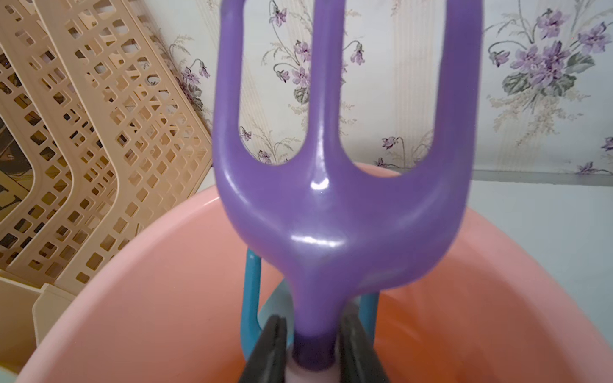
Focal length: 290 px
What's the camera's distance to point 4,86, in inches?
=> About 13.5 inches.
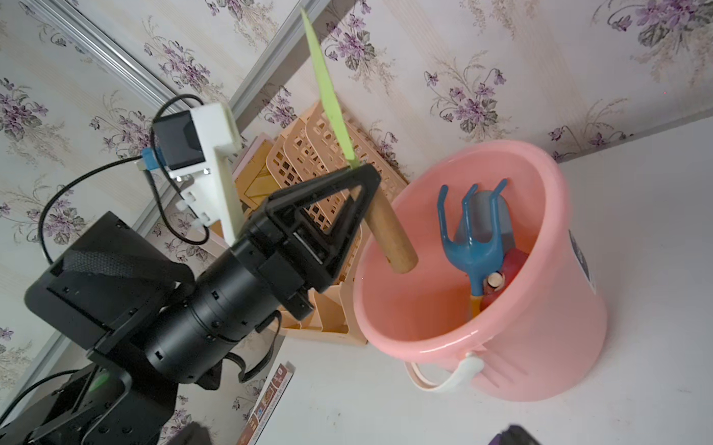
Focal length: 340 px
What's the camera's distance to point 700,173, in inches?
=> About 14.7 inches.
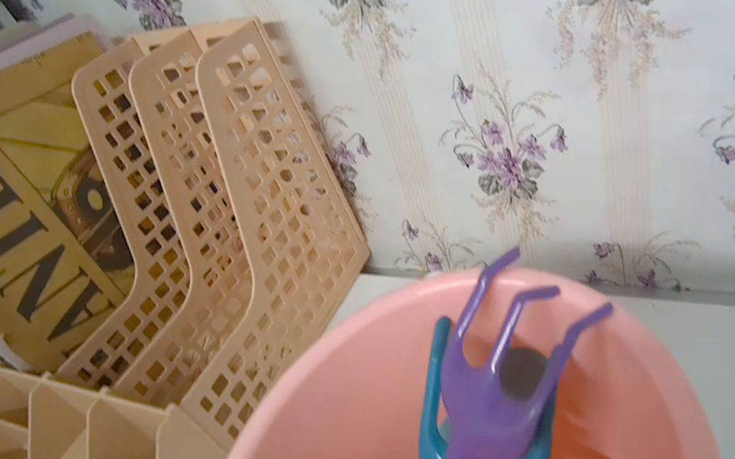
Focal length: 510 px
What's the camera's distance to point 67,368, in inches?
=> About 21.1 inches.
